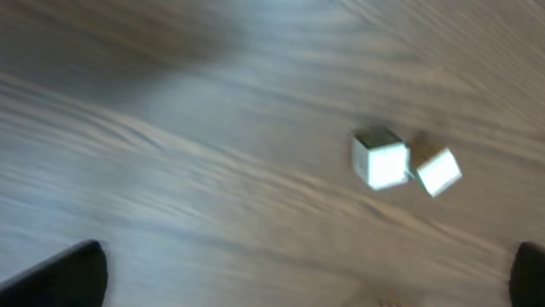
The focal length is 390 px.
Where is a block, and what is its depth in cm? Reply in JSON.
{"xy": [379, 148], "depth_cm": 27.5}
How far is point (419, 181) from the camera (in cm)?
30.4
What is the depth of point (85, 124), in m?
0.230
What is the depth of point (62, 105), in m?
0.222
